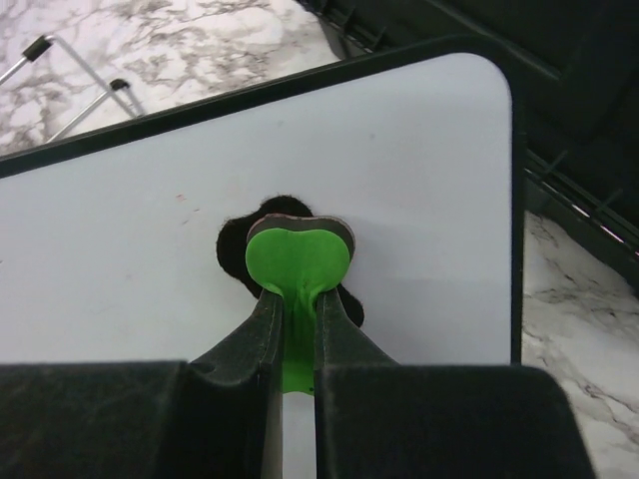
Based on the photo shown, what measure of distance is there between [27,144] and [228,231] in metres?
0.522

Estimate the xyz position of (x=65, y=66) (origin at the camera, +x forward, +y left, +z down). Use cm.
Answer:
(52.6, 34.9, -23.8)

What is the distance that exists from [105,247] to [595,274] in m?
0.315

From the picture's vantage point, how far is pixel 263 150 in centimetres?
12.8

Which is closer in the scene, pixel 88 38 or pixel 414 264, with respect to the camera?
pixel 414 264

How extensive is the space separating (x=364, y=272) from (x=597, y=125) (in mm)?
129

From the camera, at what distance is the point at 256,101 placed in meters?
0.126

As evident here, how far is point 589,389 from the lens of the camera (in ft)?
0.877

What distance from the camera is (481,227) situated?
142mm

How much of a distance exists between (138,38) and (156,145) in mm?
470

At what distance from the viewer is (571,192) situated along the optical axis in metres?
0.204

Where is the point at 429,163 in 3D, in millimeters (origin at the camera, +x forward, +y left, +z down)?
(134, -37, -27)

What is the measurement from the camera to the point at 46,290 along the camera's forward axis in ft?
0.496

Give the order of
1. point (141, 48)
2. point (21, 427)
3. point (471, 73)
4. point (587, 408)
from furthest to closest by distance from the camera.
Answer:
point (141, 48) → point (587, 408) → point (471, 73) → point (21, 427)

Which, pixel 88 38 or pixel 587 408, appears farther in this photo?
pixel 88 38

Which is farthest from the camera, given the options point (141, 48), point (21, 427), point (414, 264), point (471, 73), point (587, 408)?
point (141, 48)

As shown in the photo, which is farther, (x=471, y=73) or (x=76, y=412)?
(x=471, y=73)

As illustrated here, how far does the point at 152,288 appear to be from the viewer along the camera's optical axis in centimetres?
15.2

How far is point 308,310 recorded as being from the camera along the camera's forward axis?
126 millimetres

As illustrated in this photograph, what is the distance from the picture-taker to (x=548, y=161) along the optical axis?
0.209m

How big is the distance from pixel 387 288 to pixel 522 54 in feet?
0.430

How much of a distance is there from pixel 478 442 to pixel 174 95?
0.497 metres

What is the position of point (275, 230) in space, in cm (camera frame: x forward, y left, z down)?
(12.2, 1.5, -0.4)
